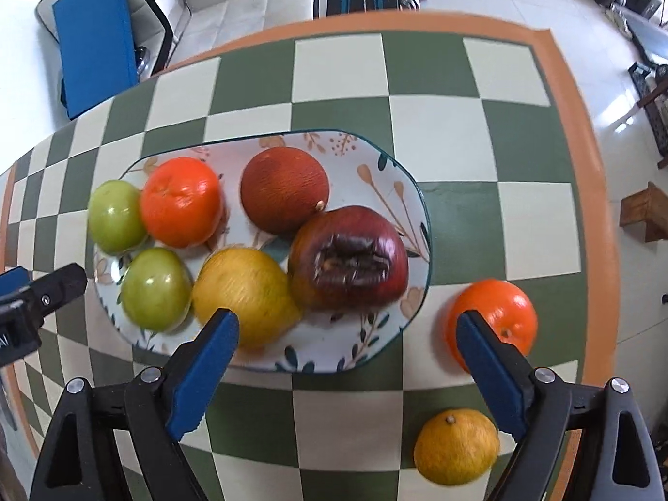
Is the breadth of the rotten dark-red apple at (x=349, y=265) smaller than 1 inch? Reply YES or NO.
NO
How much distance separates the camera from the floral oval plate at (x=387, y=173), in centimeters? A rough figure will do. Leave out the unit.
19
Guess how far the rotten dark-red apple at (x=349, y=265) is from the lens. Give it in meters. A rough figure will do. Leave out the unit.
0.14
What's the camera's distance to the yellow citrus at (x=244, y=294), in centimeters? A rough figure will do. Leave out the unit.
15
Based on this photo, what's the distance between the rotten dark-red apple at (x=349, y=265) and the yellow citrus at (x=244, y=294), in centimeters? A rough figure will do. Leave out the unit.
6
